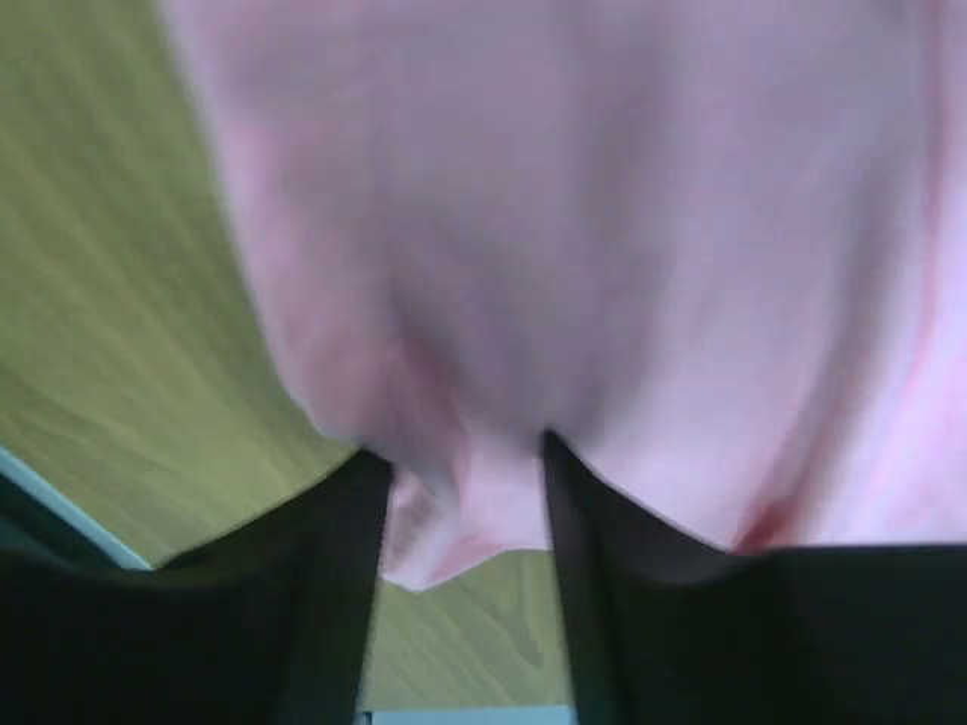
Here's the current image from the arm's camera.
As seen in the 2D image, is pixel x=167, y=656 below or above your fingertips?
Below

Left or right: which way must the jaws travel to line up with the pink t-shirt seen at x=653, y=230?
Right

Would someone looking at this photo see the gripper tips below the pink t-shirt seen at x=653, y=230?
Yes

